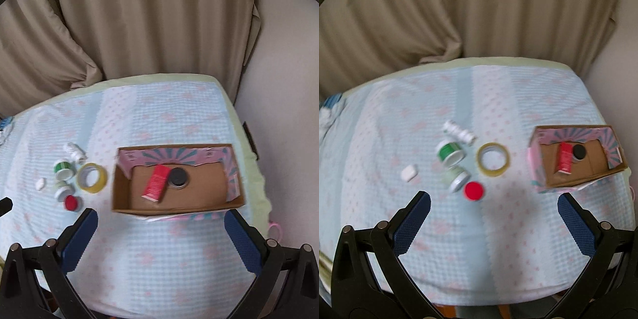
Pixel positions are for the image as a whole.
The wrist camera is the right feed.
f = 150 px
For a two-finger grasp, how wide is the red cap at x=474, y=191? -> 6 cm
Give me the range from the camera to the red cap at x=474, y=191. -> 39 cm
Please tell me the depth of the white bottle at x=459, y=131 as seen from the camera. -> 46 cm
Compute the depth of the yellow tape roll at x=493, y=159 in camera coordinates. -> 47 cm
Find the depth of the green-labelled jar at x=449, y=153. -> 41 cm
